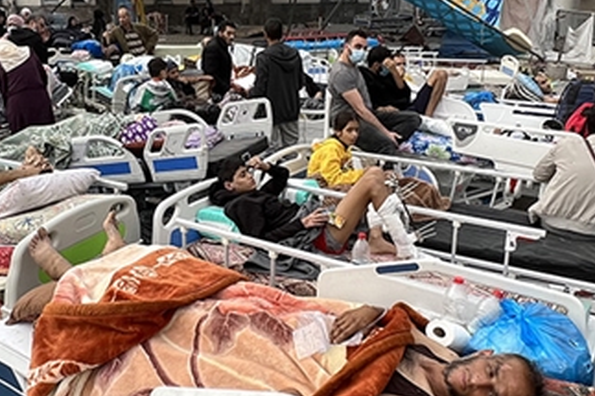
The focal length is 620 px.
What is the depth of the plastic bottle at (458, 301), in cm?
253.5
